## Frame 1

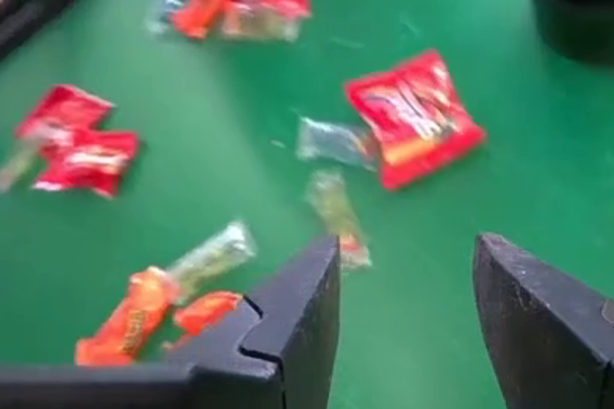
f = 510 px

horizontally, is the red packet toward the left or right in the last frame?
right
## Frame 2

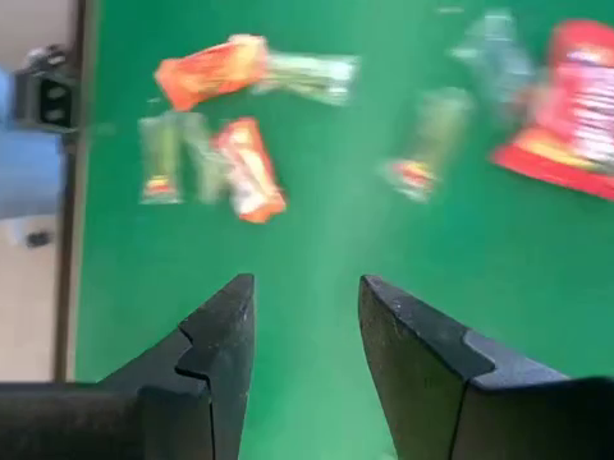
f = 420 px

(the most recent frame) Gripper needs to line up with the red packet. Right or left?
right
